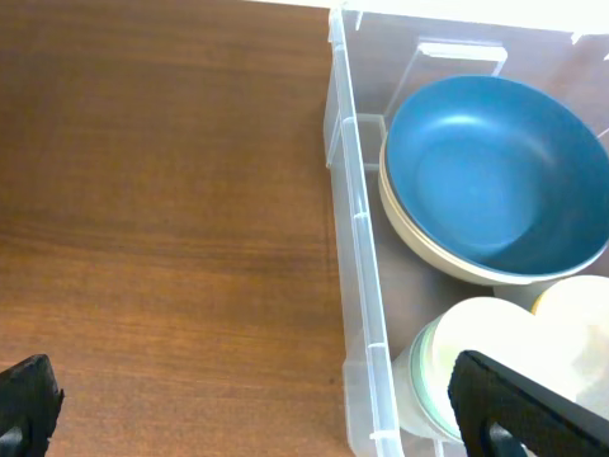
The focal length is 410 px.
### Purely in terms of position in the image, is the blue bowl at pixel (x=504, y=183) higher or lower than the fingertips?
Higher

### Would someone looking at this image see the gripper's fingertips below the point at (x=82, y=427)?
No

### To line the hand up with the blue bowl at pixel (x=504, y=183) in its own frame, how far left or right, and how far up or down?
Right by 24.2 centimeters / down by 6.5 centimeters

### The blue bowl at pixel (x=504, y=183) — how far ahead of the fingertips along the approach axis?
31.4 centimeters

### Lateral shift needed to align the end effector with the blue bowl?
Right by 24.2 centimeters

